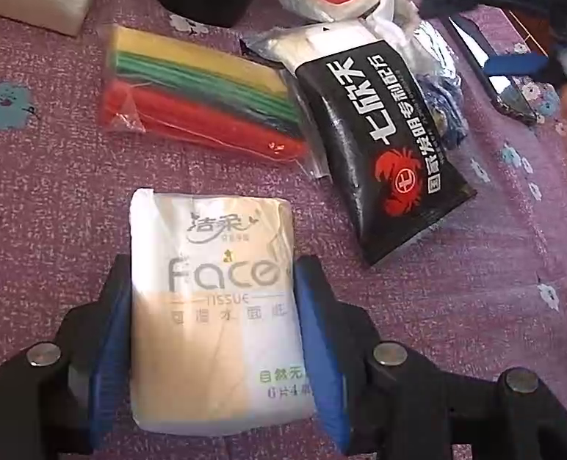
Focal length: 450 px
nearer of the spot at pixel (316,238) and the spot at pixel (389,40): spot at pixel (316,238)
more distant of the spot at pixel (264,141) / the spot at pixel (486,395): spot at pixel (264,141)
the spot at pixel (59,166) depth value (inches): 5.3
